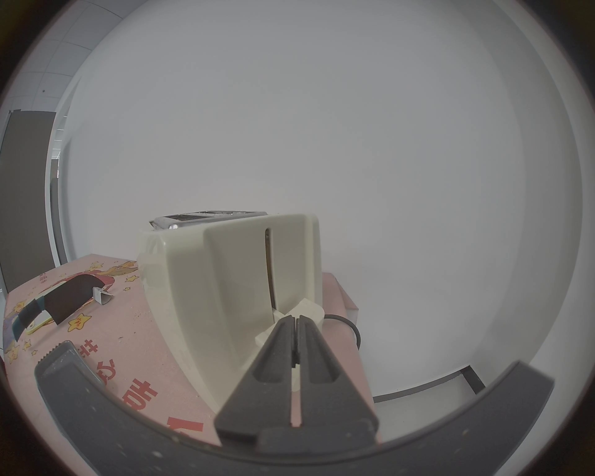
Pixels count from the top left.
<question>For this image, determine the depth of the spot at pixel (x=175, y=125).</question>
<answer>approx. 29.0 centimeters</answer>
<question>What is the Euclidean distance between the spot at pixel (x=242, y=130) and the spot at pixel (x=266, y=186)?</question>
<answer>approx. 13.6 centimeters</answer>
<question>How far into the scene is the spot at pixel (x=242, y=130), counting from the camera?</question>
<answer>approx. 29.5 centimeters</answer>
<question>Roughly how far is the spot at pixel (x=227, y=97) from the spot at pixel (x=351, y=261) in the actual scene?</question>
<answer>approx. 47.7 centimeters</answer>
